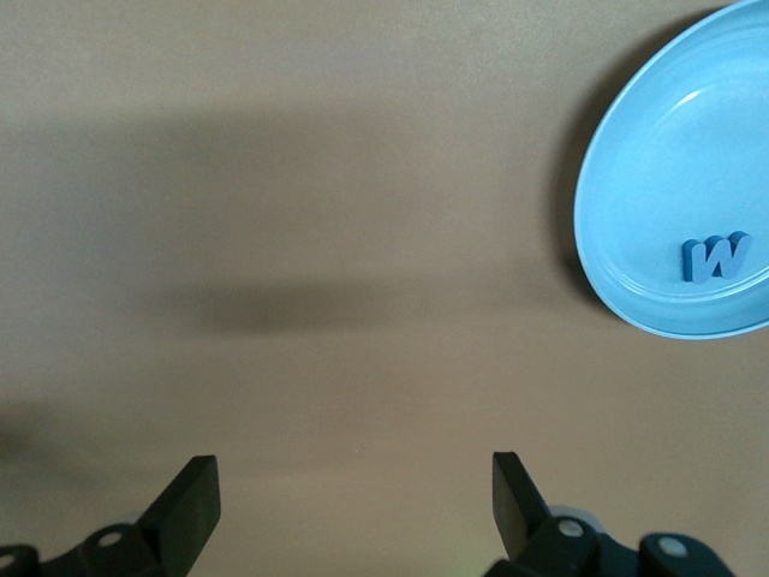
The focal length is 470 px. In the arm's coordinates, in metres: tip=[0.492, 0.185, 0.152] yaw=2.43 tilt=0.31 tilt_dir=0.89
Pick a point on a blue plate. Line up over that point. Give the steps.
Blue plate: at (671, 207)
Spot straight below the gripper: (365, 284)
Gap right in the picture ~ 0.192 m
Gap up in the picture ~ 0.050 m
Picture right, in the arm's axes = (cos(yaw), sin(yaw)) = (cos(2.43), sin(2.43)) = (-0.757, 0.653)
Picture up, in the arm's axes = (-sin(yaw), cos(yaw)) = (-0.653, -0.757)
Move = gap right * picture right + gap up * picture up = 0.192 * (-0.757, 0.653) + 0.050 * (-0.653, -0.757) = (-0.178, 0.088) m
New position = tip + move = (0.492, 0.185) + (-0.178, 0.088) = (0.314, 0.273) m
Length of the move = sqrt((-0.178)**2 + 0.088**2) = 0.199 m
Lined up before the move (within 0.02 m)? 0.199 >= 0.02, so no
